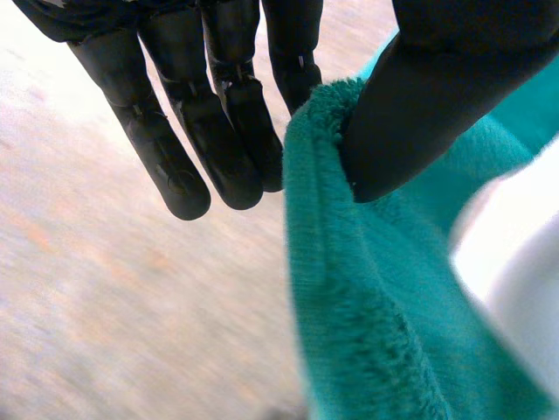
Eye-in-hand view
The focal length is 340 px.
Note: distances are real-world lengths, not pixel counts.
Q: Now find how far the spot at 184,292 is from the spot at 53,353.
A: Just about 8.6 in.
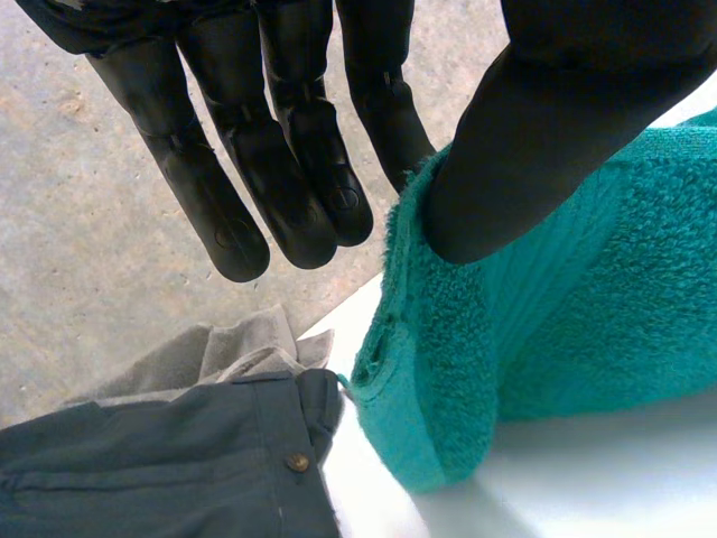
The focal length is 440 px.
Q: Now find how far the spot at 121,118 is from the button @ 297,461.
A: Just about 18.5 in.
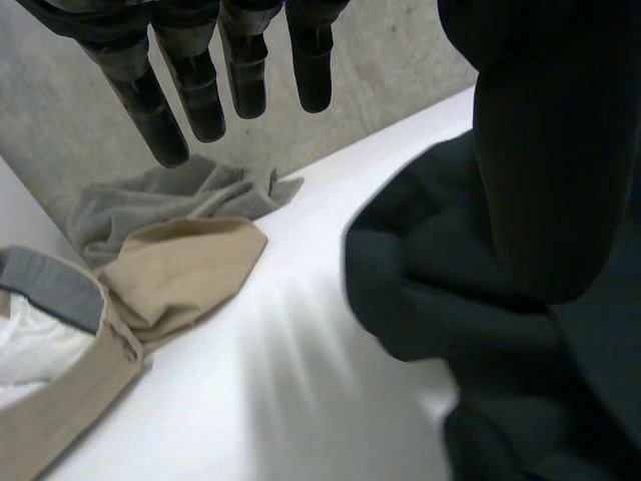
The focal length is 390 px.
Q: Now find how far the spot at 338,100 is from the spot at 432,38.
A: Just about 8.0 in.
